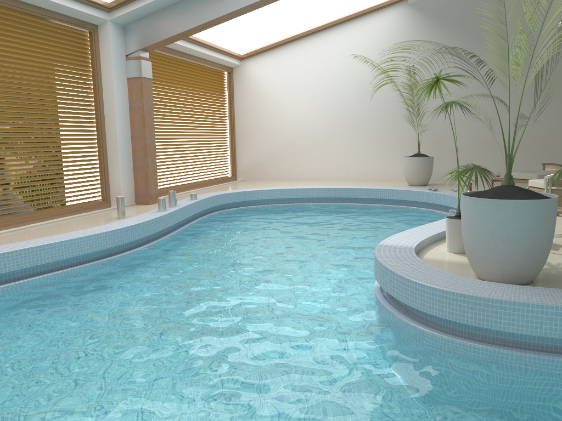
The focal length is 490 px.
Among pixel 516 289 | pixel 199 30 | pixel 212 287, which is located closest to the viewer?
pixel 516 289

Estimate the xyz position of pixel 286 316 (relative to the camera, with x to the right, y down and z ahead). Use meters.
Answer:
(0.04, 0.82, 3.74)

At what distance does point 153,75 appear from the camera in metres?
9.87

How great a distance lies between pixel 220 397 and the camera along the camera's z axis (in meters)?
2.59

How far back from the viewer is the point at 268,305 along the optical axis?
401 centimetres

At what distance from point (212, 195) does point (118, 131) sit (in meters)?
2.00

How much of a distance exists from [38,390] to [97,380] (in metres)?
0.31

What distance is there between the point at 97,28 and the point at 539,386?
26.0 ft

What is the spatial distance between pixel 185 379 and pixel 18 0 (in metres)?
6.04

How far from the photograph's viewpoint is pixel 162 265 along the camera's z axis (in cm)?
537

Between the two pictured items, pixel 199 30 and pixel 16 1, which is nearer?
pixel 16 1

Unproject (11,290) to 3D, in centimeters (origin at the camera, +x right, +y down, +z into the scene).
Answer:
(-253, 75, 457)

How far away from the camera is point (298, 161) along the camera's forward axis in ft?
41.8

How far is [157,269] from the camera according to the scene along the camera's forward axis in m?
5.19

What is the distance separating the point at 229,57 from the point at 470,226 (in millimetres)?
9855

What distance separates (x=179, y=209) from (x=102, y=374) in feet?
15.5

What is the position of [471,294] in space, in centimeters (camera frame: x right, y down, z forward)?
(123, 54, 313)

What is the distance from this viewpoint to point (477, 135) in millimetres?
11274

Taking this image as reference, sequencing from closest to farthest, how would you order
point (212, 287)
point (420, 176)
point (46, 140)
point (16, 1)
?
point (212, 287), point (16, 1), point (46, 140), point (420, 176)

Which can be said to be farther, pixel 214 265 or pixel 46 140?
pixel 46 140

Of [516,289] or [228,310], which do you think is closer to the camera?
[516,289]

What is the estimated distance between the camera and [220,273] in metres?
5.01

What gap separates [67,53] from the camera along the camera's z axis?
7.63m
